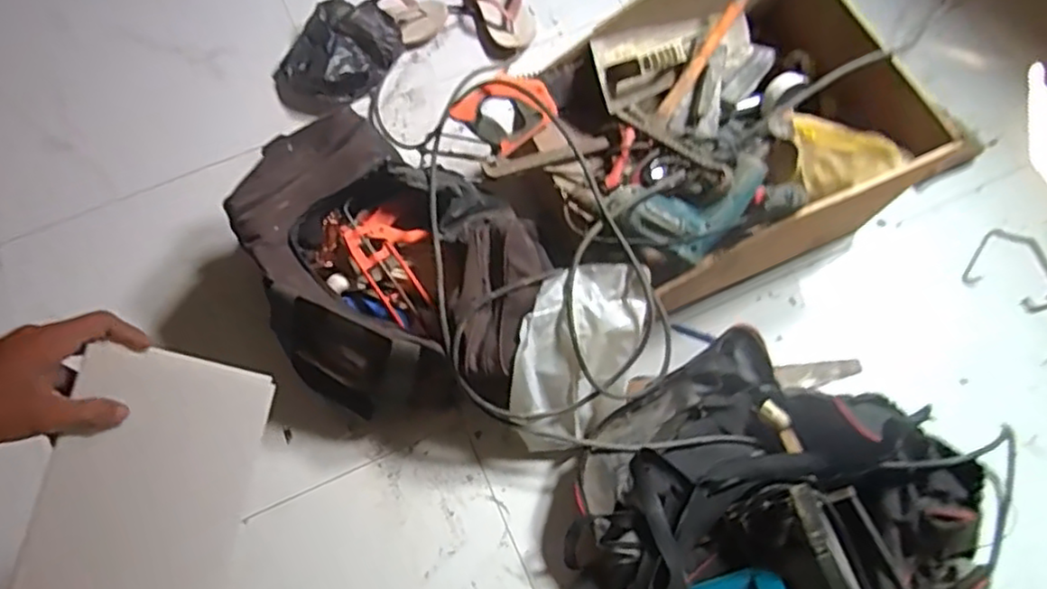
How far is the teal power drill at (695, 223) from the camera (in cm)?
92.5
